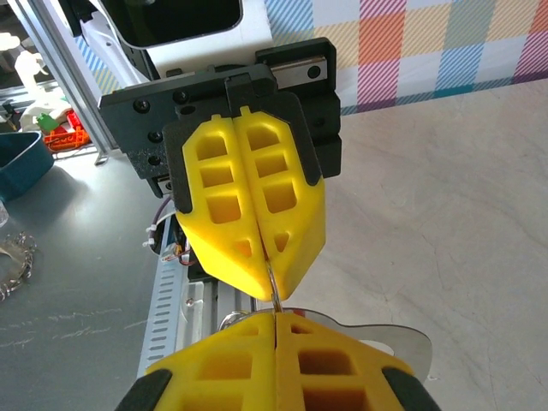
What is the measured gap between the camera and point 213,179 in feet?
0.38

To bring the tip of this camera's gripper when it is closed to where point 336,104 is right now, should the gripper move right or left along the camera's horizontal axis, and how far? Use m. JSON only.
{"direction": "right", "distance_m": 0.030}

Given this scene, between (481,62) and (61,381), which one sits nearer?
(61,381)

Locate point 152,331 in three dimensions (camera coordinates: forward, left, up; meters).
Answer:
(0.399, 0.140, -0.149)

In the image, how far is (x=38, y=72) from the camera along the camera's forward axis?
98.5cm

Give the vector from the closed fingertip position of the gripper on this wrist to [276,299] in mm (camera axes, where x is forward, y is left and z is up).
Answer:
(8, -1, 7)

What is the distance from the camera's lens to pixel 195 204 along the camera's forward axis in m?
0.11

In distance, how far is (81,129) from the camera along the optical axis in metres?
0.79

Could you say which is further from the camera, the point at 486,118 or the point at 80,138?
the point at 80,138

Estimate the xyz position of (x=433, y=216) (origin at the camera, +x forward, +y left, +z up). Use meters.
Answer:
(0.463, -0.226, -0.013)

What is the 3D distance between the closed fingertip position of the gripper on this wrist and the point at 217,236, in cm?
3.4

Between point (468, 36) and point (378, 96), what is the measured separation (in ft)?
0.66

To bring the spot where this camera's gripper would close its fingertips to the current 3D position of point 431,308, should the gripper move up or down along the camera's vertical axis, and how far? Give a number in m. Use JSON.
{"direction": "down", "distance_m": 0.077}

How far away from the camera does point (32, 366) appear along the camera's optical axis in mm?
388

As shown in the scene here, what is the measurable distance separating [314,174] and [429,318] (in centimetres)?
32.3

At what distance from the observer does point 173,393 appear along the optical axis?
0.189ft

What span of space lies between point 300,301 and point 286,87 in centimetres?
29.9

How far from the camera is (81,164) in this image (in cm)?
70.5

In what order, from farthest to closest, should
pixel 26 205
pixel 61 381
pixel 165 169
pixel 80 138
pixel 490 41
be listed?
1. pixel 80 138
2. pixel 490 41
3. pixel 26 205
4. pixel 61 381
5. pixel 165 169

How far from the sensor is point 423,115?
0.65 meters

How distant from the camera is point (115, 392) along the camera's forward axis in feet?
1.16

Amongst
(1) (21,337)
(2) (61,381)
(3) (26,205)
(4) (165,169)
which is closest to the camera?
(4) (165,169)

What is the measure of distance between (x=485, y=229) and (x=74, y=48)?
73.3 cm

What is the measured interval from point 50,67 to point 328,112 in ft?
2.14

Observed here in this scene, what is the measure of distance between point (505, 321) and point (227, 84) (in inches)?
14.90

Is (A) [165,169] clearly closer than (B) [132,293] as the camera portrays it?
Yes

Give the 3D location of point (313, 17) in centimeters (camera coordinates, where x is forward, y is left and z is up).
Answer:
(61.6, -8.1, 34.9)
